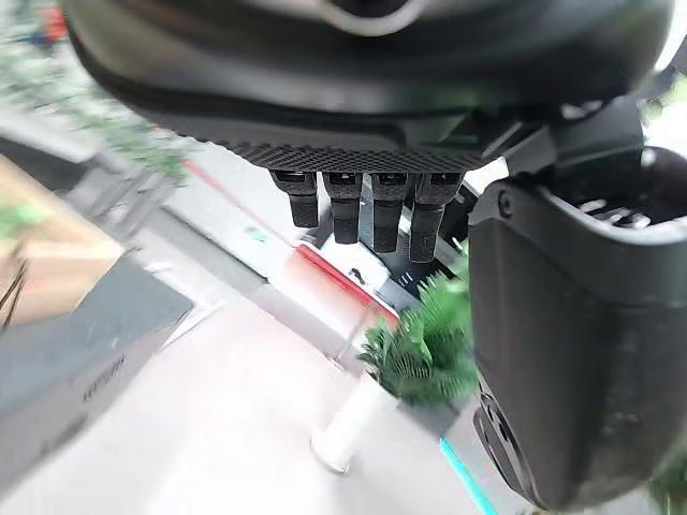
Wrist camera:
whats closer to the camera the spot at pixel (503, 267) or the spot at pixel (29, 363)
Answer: The spot at pixel (503, 267) is nearer.
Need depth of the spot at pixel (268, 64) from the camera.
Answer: Estimated at 0.050 meters.
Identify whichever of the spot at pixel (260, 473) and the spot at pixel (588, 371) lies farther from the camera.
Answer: My answer is the spot at pixel (260, 473).
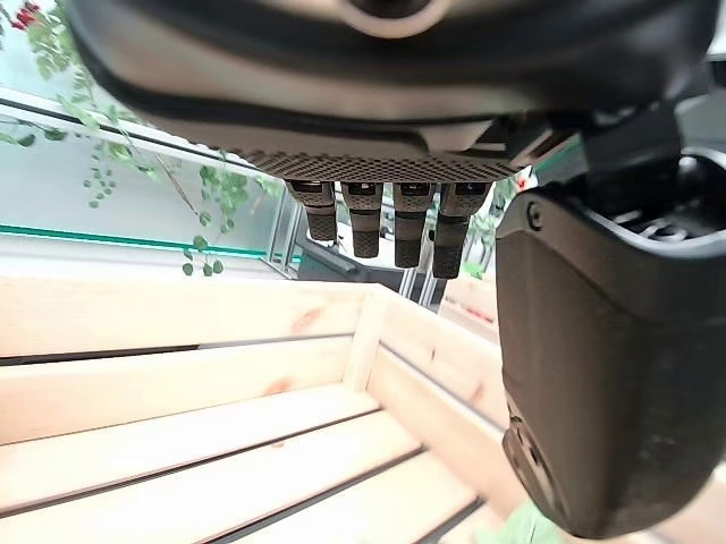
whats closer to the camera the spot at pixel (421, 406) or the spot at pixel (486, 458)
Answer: The spot at pixel (486, 458) is nearer.
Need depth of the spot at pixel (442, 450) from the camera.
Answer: Estimated at 0.347 meters.
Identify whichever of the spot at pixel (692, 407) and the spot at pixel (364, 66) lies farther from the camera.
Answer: My answer is the spot at pixel (692, 407).
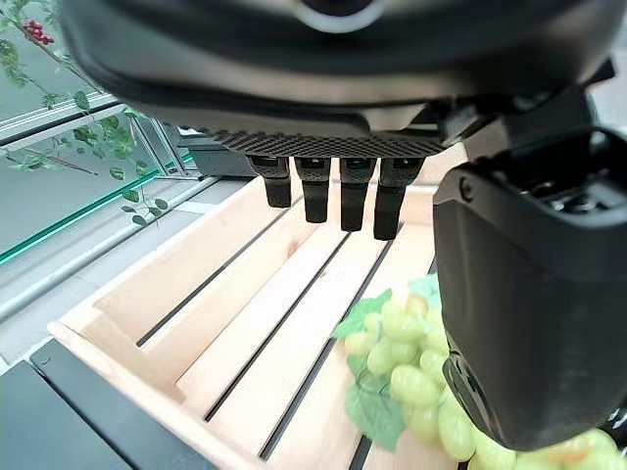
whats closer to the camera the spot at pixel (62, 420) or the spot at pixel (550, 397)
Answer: The spot at pixel (550, 397) is nearer.
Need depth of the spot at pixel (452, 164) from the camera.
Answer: Estimated at 0.345 meters.
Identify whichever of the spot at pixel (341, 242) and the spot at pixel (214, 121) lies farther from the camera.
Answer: My answer is the spot at pixel (341, 242).
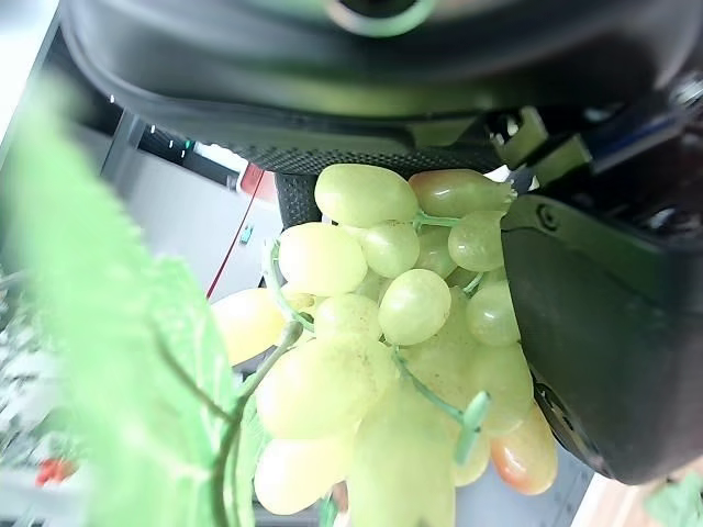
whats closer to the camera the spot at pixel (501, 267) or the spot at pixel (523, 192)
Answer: The spot at pixel (523, 192) is nearer.
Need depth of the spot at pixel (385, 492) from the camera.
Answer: Estimated at 0.071 meters.
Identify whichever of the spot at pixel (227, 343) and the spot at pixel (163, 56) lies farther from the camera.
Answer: My answer is the spot at pixel (227, 343).
